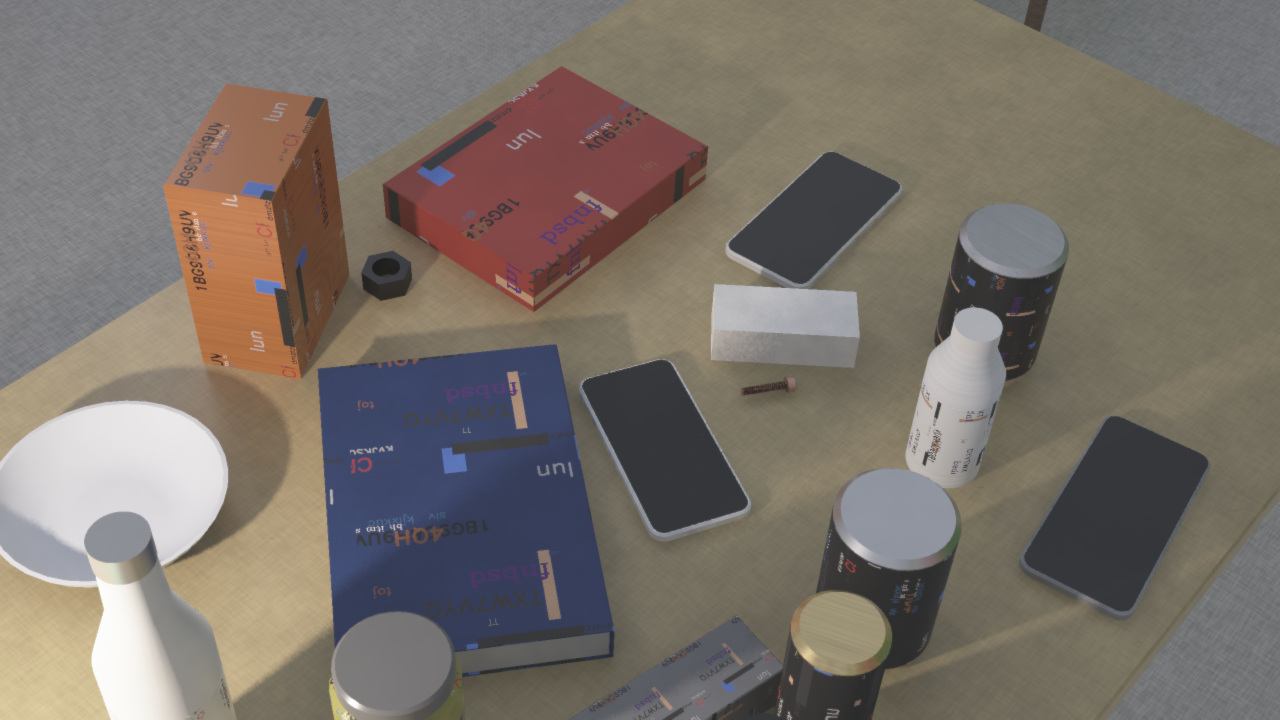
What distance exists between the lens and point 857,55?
1.42 meters

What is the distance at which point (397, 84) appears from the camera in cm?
253.9

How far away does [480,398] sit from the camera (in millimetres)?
1091

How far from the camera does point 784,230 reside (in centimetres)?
124.9

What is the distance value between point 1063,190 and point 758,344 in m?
0.33

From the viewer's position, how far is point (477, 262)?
120.2 centimetres

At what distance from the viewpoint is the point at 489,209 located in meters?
1.21

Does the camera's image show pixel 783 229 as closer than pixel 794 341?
No

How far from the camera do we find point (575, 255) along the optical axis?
119.5 cm

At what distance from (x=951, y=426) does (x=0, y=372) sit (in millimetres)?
1462

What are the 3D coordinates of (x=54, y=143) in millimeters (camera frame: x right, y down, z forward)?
(-865, -320, 2410)

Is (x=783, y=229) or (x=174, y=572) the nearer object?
(x=174, y=572)

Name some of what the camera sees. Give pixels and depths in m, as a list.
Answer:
- nut [386,267]: 1.206 m
- bottle [958,401]: 1.029 m

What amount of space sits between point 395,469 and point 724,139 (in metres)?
0.45

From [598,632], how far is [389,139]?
159.8cm

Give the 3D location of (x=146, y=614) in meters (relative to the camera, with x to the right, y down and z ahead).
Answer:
(-0.234, 0.121, 0.774)

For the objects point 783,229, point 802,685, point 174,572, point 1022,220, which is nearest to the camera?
point 802,685

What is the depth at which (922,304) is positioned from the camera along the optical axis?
121.1 centimetres
